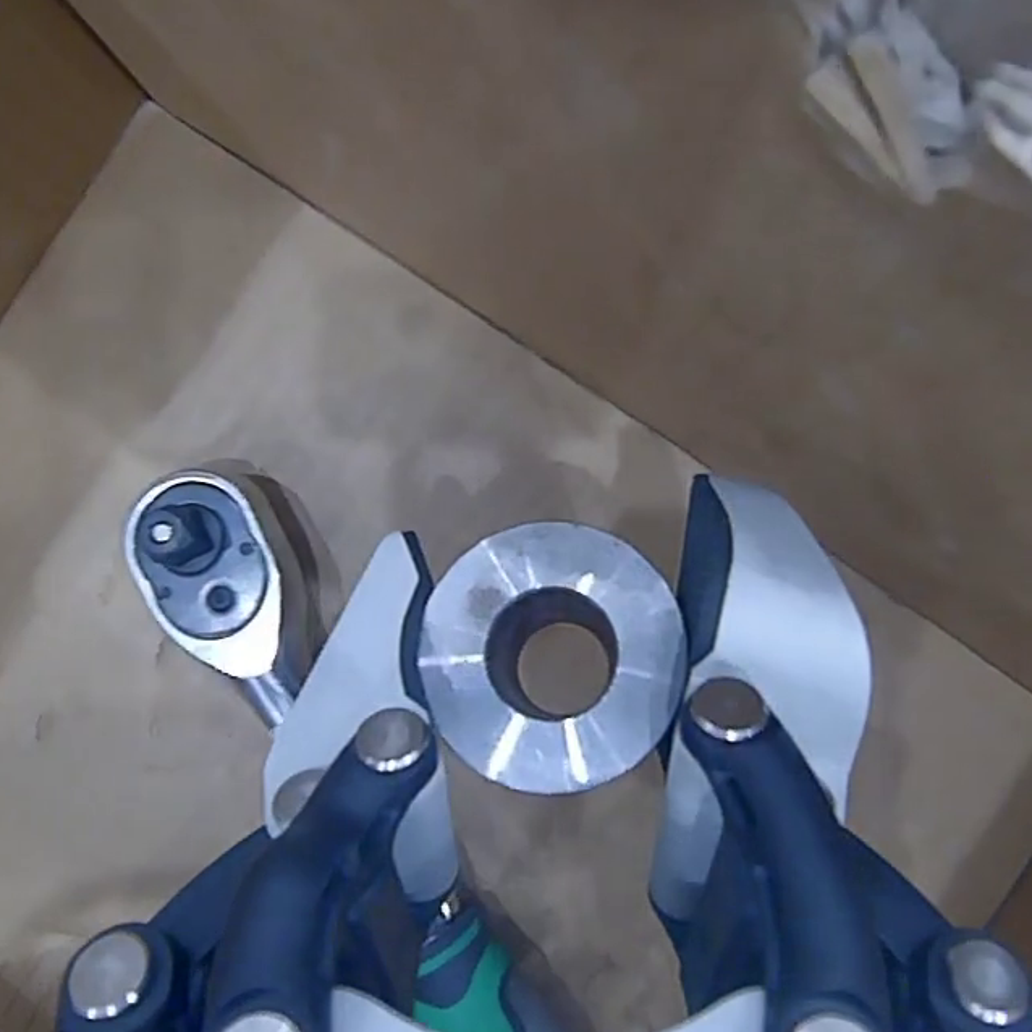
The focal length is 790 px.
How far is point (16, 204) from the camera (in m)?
0.163
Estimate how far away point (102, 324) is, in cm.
18.3
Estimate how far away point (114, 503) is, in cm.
18.5
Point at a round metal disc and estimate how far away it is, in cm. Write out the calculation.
Pixel: (523, 578)
Edge pixels: (552, 523), (552, 793)
Size in the image = 793 − 523 = 270 px
Real size ≈ 3.6 cm
Distance = focal length × real size / size in the image = 790 × 3.6 / 270 = 10.5 cm
